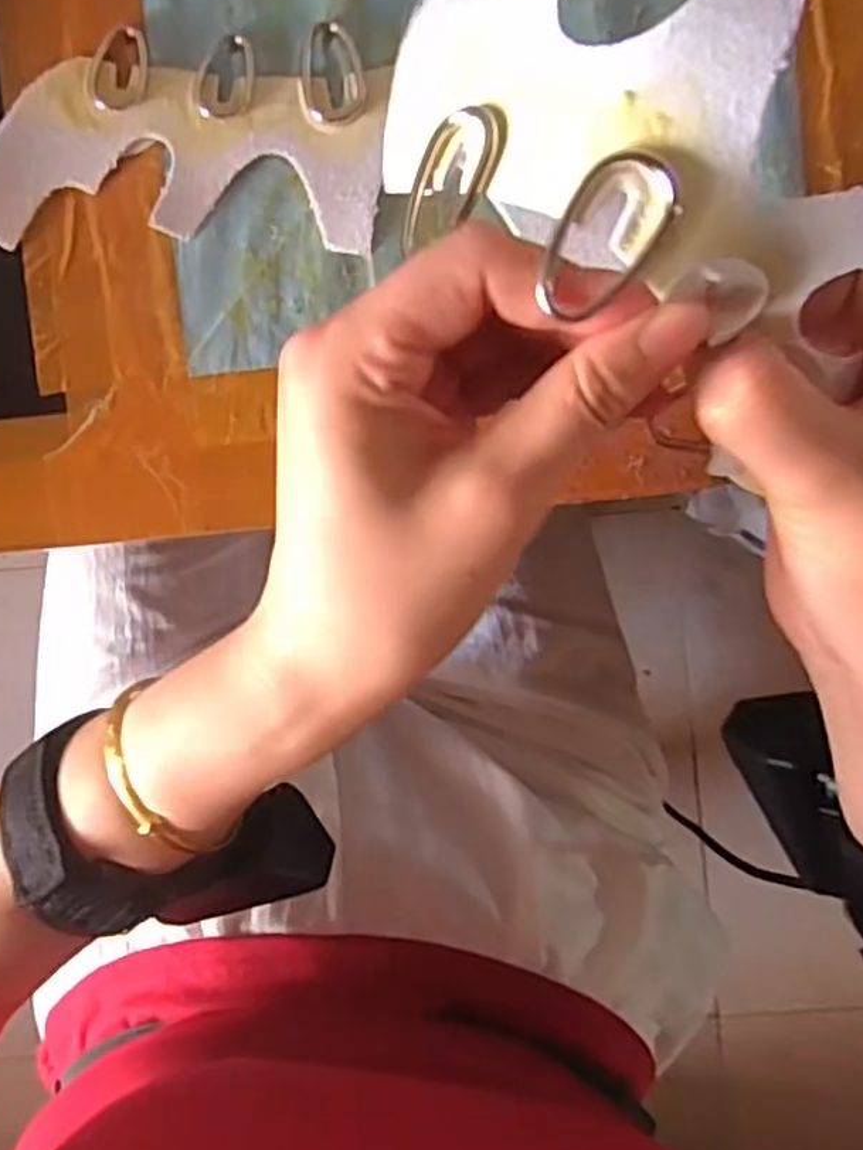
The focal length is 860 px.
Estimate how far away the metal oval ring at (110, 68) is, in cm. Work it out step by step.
Edges: (119, 26), (119, 112)
True size ≈ 2.8 cm
Size in pixels = 112 - 26 = 86 px
Distance from the camera = focal length × true size / size in pixels = 860 × 2.8 / 86 = 28.0 cm
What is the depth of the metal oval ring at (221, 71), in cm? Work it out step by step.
Edges: (227, 33), (227, 118)
True size ≈ 2.7 cm
Size in pixels = 118 - 33 = 85 px
Distance from the camera = focal length × true size / size in pixels = 860 × 2.7 / 85 = 27.3 cm
